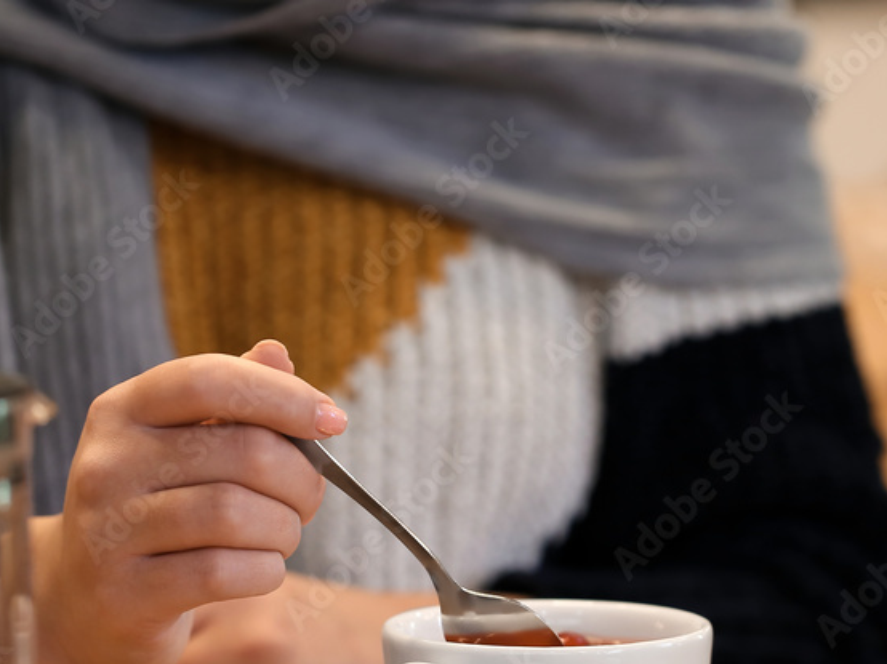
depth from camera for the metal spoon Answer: 30.9 in.
